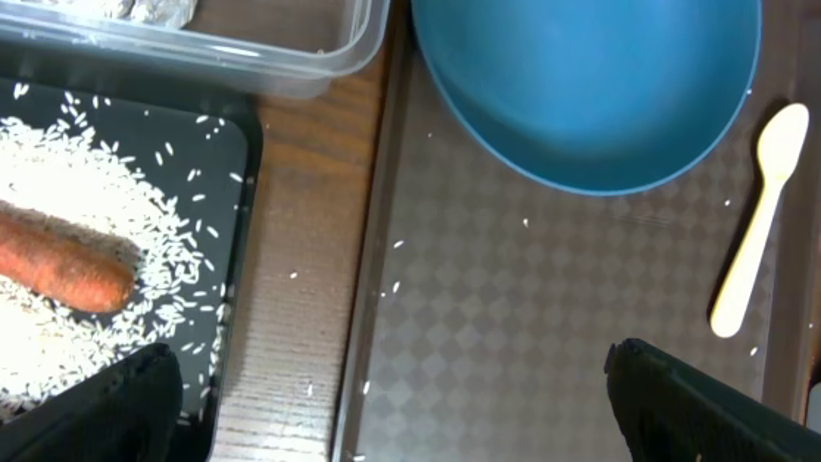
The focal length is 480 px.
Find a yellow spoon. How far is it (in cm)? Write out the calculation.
Location: (784, 133)
Endpoints: (721, 336), (792, 105)
Size in the image = √((792 - 721)² + (336 - 105)²) = 242 px
Physical size ≈ 16.1 cm
Depth = focal length × physical size / size in the image = 480 × 16.1 / 242 = 31.9 cm
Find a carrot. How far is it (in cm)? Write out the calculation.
Location: (71, 272)
Endpoints: (9, 277), (30, 227)
Size in the image = √((30 - 9)² + (277 - 227)²) = 54 px
Physical size ≈ 2.3 cm
Depth = focal length × physical size / size in the image = 480 × 2.3 / 54 = 20.4 cm
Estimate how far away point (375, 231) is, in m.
0.27
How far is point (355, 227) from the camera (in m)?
0.27
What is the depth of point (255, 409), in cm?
25.5
